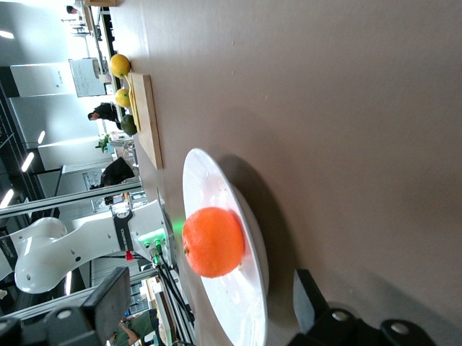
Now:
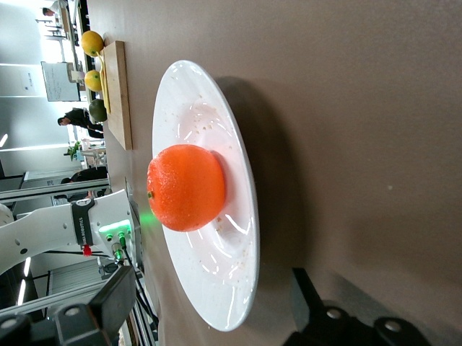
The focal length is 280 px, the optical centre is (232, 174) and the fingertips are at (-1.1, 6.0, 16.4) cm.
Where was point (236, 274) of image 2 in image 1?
[255, 311]
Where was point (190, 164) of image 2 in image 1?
[214, 227]
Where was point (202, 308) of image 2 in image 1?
[231, 332]
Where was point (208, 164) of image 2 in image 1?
[229, 225]
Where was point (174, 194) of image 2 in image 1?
[204, 252]
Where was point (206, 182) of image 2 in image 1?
[227, 240]
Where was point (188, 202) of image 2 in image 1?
[215, 258]
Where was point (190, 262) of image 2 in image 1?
[219, 290]
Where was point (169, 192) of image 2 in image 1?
[200, 250]
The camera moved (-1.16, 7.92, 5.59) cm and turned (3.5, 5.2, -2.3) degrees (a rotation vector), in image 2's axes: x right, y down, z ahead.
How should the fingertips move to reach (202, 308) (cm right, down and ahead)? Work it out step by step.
In image 1: (231, 332)
Lens distortion: small
Corrected for the turn = (231, 332) rotated by (-3.5, -5.2, 2.3) degrees = (198, 356)
Shift in y = 356 - 308 = 48 px
Pixels from centre = 356 - 174 = 182 px
Depth = (focal length · move down - pixels from centre · move ahead) / shift = (280 · 7.92 - 182 · 5.59) / 48 = (2217.6 - 1017.38) / 48 = 1200.22 / 48 = 25.0 cm
Right of the camera = (x - centre x) · depth / focal length = (202 - 232) · 25.0 / 280 = -2.7 cm
Down from the camera = (y - centre y) · depth / focal length = (308 - 174) · 25.0 / 280 = 12.0 cm
From the fingertips = (right, down, depth) - fingertips = (-2.7, 12.0, 25.0) - (-1.1, 6.0, 16.4) = (-1.6, 6.0, 8.6) cm
Between the fingers? no
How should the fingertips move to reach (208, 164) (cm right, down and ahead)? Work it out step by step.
In image 1: (229, 225)
Lens distortion: small
Corrected for the turn = (229, 225) rotated by (-3.5, -5.2, 2.3) degrees = (201, 243)
Shift in y = 243 - 164 = 79 px
Pixels from centre = 243 - 174 = 69 px
Depth = (focal length · move down - pixels from centre · move ahead) / shift = (280 · 7.92 - 69 · 5.59) / 79 = (2217.6 - 385.71) / 79 = 1831.89 / 79 = 23.2 cm
Right of the camera = (x - centre x) · depth / focal length = (208 - 232) · 23.2 / 280 = -2.0 cm
Down from the camera = (y - centre y) · depth / focal length = (164 - 174) · 23.2 / 280 = -0.8 cm
From the fingertips = (right, down, depth) - fingertips = (-2.0, -0.8, 23.2) - (-1.1, 6.0, 16.4) = (-0.9, -6.8, 6.8) cm
Between the fingers? no
